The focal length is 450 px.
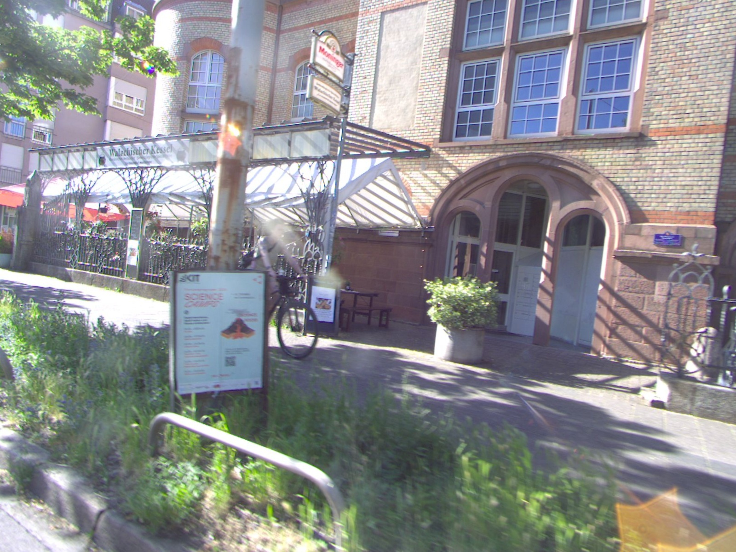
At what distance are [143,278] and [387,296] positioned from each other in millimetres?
6059

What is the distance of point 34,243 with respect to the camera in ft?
47.6

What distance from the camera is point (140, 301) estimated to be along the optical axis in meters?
10.1

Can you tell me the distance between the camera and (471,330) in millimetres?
6682

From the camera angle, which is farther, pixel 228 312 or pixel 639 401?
pixel 639 401

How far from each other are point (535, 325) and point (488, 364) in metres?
3.55

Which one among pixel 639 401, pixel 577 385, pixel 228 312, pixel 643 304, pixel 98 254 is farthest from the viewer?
pixel 98 254

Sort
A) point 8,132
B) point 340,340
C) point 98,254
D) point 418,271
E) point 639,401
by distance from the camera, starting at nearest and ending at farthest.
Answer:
point 639,401 < point 340,340 < point 418,271 < point 98,254 < point 8,132

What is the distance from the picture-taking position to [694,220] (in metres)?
8.39

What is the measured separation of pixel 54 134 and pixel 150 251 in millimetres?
25320

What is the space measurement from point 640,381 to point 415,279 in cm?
572

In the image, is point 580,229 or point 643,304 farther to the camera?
point 580,229

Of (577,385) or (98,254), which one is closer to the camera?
(577,385)

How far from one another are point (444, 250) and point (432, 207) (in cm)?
106

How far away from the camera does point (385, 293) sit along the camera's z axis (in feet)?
38.9

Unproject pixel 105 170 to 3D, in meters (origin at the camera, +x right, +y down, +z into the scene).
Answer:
(-7.00, -2.69, 12.39)

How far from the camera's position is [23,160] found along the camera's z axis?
29006 mm

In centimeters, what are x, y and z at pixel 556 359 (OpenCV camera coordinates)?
(349, 148, 827)

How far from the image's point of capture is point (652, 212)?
878 cm

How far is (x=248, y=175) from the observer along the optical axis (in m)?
3.42

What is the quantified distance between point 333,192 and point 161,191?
5.45 metres

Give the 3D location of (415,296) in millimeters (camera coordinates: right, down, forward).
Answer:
(1205, 485, 11355)

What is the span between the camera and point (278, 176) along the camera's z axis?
34.1 feet
